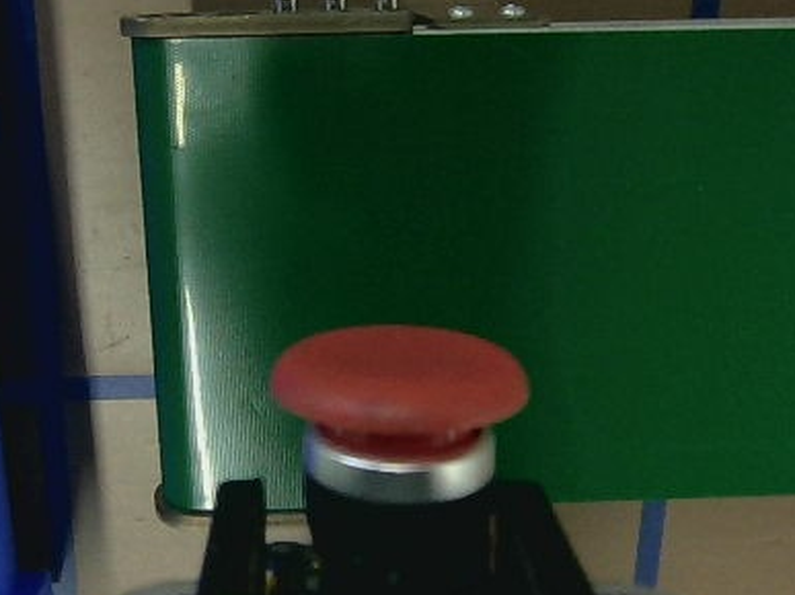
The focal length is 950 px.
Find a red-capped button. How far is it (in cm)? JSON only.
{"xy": [385, 380], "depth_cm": 14.6}
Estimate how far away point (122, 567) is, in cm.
38.7
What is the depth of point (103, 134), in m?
0.341
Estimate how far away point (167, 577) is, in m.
0.389
